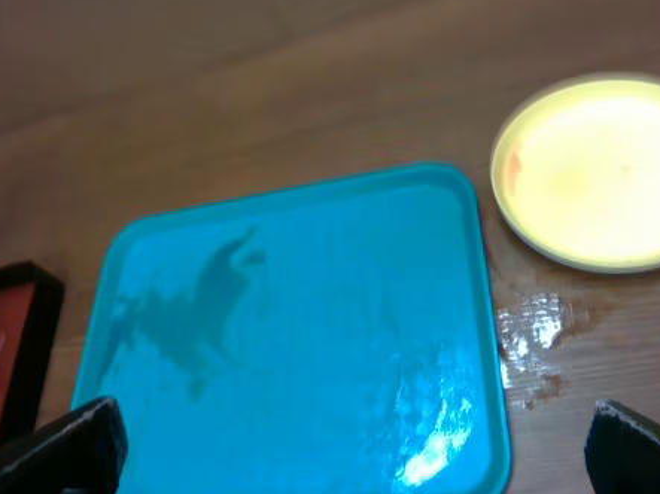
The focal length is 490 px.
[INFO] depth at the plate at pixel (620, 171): 0.393 m.
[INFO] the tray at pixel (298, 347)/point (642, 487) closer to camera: Point (642, 487).
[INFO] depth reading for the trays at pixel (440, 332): 0.395 m.
